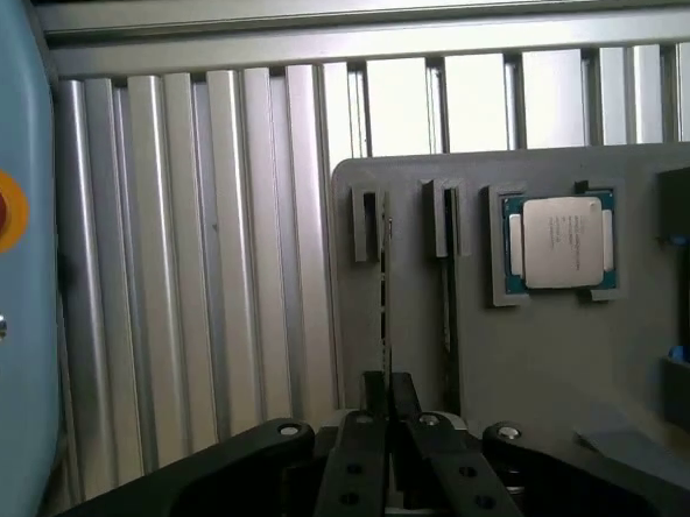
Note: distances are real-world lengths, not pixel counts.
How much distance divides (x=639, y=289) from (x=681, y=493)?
0.573ft

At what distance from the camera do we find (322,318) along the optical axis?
0.235 metres

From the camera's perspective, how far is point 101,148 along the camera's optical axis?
0.768ft

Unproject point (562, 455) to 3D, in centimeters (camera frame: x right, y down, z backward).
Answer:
(4.4, 4.0, -9.2)

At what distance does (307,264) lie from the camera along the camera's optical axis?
235mm

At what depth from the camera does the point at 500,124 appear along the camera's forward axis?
23.2 cm

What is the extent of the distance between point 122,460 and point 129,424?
20 millimetres

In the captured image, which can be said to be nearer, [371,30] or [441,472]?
[441,472]

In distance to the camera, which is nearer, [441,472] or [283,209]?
[441,472]

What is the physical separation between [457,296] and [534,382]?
0.067 meters

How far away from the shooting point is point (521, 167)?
226mm

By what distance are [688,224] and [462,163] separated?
0.106 metres

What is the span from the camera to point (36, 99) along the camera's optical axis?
7.61 inches

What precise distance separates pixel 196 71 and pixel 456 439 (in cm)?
21.5

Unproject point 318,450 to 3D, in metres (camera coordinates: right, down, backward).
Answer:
(-0.006, 0.044, -0.104)

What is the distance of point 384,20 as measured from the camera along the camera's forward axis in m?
0.236

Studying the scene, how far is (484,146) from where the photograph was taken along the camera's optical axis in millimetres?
232

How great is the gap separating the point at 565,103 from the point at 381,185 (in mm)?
104

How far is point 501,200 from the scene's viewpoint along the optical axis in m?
0.216

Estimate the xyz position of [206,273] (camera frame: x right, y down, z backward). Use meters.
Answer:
(-0.071, 0.008, -0.237)
